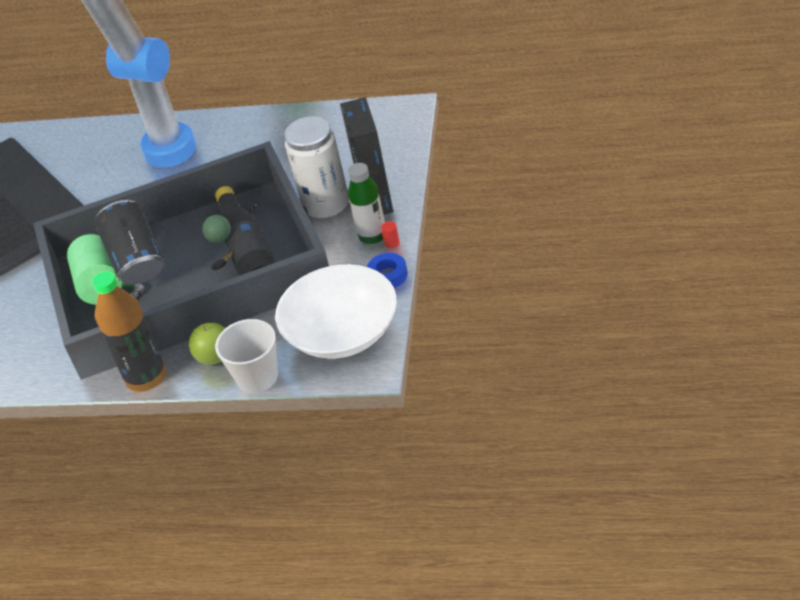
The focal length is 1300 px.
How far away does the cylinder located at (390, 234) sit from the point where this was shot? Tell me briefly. It's 200 centimetres away.
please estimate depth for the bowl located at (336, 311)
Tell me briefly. About 193 centimetres from the camera.
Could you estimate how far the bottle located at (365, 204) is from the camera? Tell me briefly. Roughly 197 centimetres from the viewpoint.
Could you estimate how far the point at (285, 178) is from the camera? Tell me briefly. About 206 centimetres from the camera.
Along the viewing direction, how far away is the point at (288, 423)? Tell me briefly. About 262 centimetres.
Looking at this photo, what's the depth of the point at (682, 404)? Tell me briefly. 250 centimetres from the camera.
